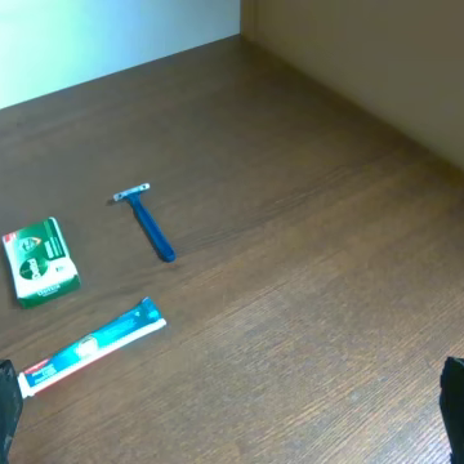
**Question:** How far forward, along the gripper's axis, is the blue razor at pixel column 129, row 193 from the tips of the jaws?
**Answer:** Approximately 40.0 centimeters.

**Question:** How far forward, along the gripper's axis, is the toothpaste tube at pixel column 141, row 321 from the tips of the jaws?
**Answer:** Approximately 24.2 centimeters.

**Question:** How far forward, along the gripper's axis, is the green packet at pixel column 44, row 271 from the tips of the jaws?
**Answer:** Approximately 27.6 centimeters.

**Question:** Which side of the fingers is the toothpaste tube at pixel column 141, row 321 on, and how far over?
**Answer:** Left: 7.3 centimeters.

**Question:** Could you work out how far sideways the hand has to go to line up with the green packet at pixel column 44, row 271?
**Answer:** Left: 17.0 centimeters.

**Question:** In the photo, does the blue razor at pixel column 129, row 193 appear to the left of the hand? Reply YES or NO.
**Answer:** YES.

